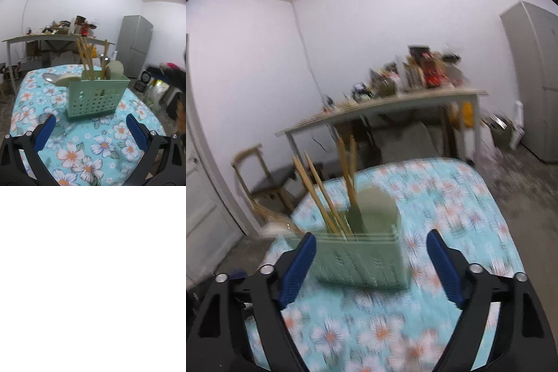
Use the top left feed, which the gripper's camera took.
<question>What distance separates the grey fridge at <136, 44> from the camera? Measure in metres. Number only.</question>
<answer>1.605</answer>
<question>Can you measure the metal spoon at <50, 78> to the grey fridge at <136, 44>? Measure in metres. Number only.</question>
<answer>2.093</answer>
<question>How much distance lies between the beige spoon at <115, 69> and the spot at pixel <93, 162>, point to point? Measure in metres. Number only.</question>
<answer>0.272</answer>
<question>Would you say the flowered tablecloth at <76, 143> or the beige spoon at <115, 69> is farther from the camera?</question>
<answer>beige spoon</answer>
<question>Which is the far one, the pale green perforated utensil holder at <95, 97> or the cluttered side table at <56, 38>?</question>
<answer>cluttered side table</answer>
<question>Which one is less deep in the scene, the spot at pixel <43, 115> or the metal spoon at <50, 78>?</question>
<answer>metal spoon at <50, 78></answer>
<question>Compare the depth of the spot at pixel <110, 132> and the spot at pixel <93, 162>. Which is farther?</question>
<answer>spot at pixel <110, 132></answer>
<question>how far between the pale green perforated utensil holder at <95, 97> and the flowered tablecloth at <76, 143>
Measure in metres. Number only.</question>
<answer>0.135</answer>
